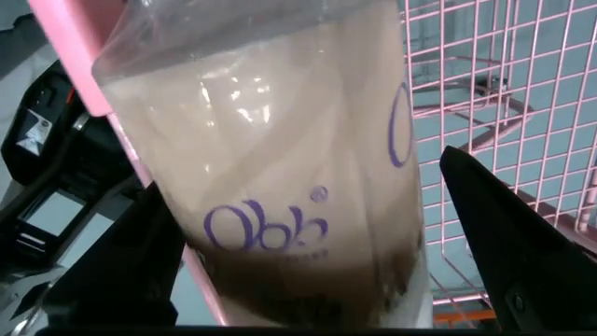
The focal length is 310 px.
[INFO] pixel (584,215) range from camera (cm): 35.3
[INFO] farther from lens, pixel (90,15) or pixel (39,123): pixel (39,123)
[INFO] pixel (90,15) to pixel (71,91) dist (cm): 57.7
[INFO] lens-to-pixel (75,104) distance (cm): 56.0
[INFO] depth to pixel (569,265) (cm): 7.2
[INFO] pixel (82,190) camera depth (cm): 58.6
